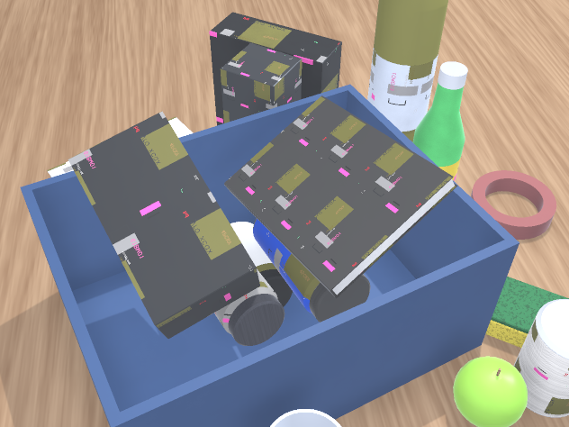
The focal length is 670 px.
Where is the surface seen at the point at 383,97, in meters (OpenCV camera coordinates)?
(0.137, -0.161, 0.926)

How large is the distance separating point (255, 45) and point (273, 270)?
0.29m

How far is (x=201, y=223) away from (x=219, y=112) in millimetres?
389

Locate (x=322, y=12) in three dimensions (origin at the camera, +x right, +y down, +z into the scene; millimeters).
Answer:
(74, -390, 1294)

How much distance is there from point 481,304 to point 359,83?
0.54m

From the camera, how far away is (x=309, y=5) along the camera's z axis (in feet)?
4.30

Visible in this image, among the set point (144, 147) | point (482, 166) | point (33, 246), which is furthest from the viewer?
point (482, 166)

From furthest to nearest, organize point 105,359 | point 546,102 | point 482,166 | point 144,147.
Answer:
point 546,102, point 482,166, point 105,359, point 144,147

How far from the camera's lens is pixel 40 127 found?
3.382 feet

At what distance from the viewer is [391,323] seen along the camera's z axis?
61.1 centimetres

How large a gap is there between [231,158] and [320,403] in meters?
0.30

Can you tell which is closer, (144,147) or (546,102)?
(144,147)

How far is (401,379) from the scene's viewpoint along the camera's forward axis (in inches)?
27.74

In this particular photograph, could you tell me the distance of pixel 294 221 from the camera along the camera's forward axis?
2.193 ft

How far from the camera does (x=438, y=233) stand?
2.420 feet

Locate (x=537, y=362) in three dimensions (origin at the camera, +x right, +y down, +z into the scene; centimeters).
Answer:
(24.6, 14.5, 65.0)

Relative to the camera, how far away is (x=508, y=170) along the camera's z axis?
0.93 metres

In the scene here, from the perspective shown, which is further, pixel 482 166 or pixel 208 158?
pixel 482 166

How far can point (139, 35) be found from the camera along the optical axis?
1.23m

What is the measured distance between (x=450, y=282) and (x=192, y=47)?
758 millimetres

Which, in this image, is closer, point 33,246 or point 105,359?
point 105,359

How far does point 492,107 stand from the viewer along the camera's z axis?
1075mm
